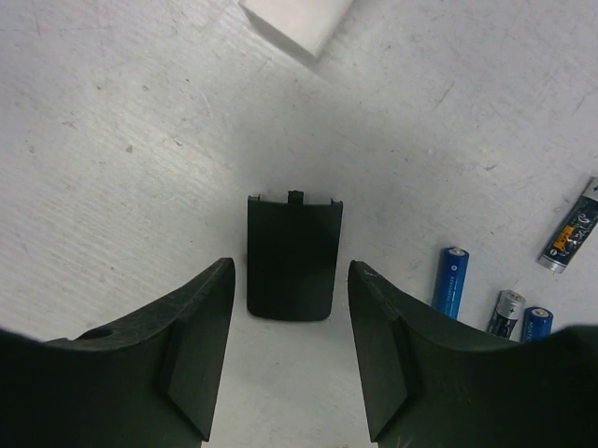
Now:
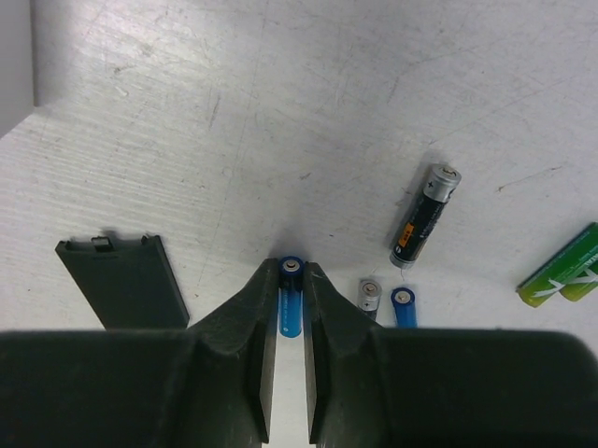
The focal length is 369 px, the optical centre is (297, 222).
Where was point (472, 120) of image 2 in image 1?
out of view
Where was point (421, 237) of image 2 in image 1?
[577, 241]
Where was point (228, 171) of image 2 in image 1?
[433, 149]
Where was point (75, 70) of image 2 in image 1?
[358, 41]
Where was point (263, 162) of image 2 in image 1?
[463, 147]
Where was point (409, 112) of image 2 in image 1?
[585, 126]
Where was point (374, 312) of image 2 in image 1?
[514, 321]
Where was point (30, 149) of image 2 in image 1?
[286, 96]
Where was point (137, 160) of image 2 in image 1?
[366, 123]
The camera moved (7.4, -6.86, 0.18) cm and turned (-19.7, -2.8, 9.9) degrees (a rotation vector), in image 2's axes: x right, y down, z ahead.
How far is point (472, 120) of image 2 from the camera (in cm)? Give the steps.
Same point in image 1: out of view, so can't triangulate
Estimated depth ≈ 11.5 cm
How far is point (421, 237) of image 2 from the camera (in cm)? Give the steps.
Same point in image 1: (577, 241)
Lens distortion: small
Without the rotation = (577, 241) rotated by (19.7, 2.8, -9.9) degrees = (615, 52)
Disparity in x = 615 − 421 = 194 px
Pixels from centre = 615 − 297 = 318 px
Depth = (focal length × move right − pixels from centre × move ahead) ÷ disparity = (369 × 7.4 − 318 × 0.18) ÷ 194 = (2730.6 − 57.24) ÷ 194 = 2673.36 ÷ 194 = 13.8 cm
